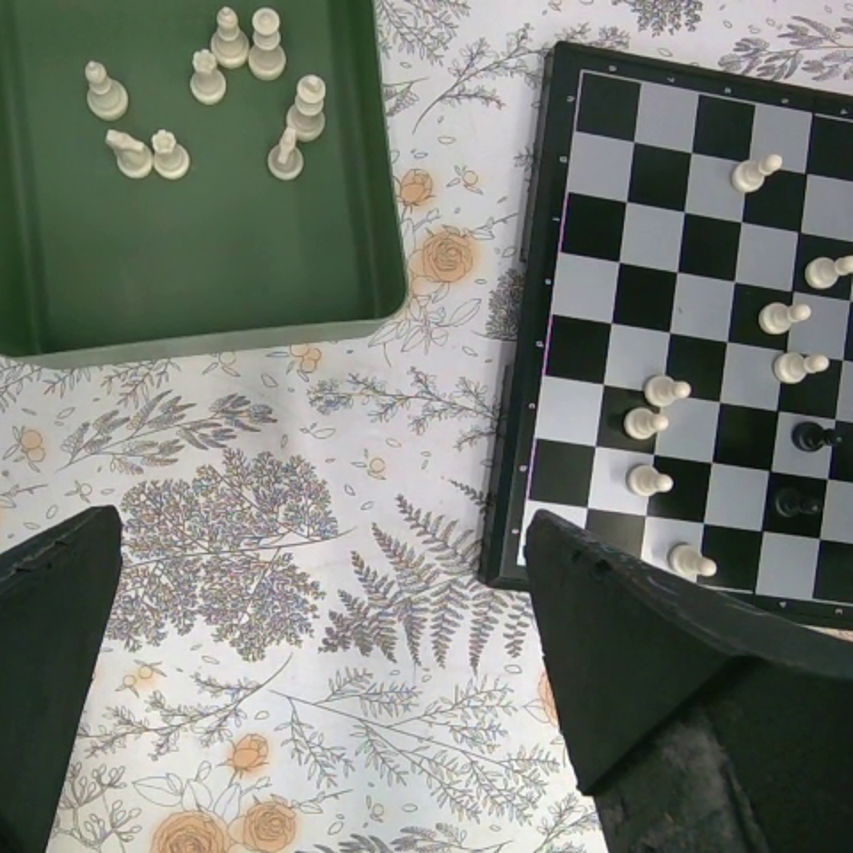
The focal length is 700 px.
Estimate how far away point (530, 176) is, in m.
0.367
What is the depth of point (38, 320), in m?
0.345
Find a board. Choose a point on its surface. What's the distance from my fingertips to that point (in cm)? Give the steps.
Where the fingertips would meet: pixel (318, 523), depth ≈ 14.9 cm
Board: pixel (592, 233), depth ≈ 35.2 cm
Ahead = object depth − fingertip depth = 35.2 − 14.9 = 20.3 cm
Right of the fingertips ≈ 13.7 cm
Down from the fingertips ≈ -12.1 cm
Distance = √(ahead² + right² + down²) = √(20.3² + 13.7² + (-12.1)²) = 27.3 cm
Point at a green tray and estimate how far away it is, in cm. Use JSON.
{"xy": [167, 249], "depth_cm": 35.2}
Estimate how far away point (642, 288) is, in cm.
35.4
